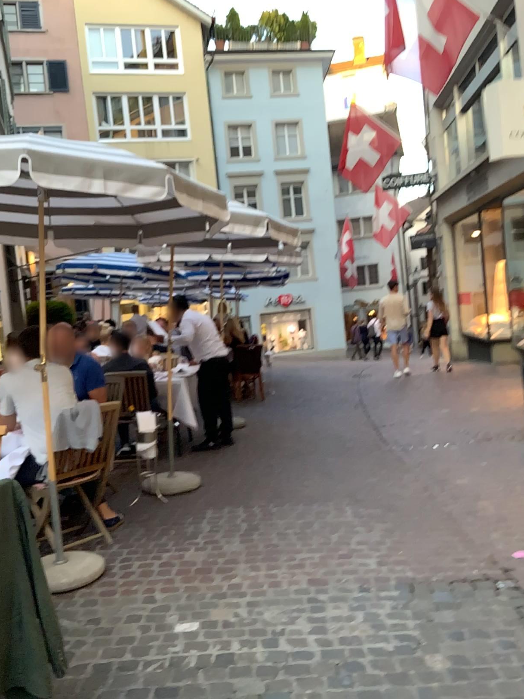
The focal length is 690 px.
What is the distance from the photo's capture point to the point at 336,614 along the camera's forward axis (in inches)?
120

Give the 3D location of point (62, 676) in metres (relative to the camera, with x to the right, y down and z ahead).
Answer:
(-0.74, 1.22, 2.60)

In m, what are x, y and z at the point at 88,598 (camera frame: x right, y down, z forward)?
(-0.86, 1.23, 3.43)

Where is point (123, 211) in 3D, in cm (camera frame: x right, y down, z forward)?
(-89, -88, 438)

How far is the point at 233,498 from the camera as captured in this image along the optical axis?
4791mm

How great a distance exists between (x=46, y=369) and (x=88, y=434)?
46 centimetres

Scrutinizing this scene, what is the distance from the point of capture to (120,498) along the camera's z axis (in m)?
4.94

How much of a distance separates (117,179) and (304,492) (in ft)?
9.07

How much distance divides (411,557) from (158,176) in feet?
7.63

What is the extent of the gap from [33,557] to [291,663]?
1073mm

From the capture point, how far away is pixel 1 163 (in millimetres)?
2692

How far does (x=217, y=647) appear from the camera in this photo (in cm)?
281

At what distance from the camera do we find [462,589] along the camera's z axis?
10.8 ft

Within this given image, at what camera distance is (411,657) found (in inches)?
105

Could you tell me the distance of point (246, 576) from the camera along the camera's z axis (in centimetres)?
354

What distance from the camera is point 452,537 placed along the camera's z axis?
3.92 meters
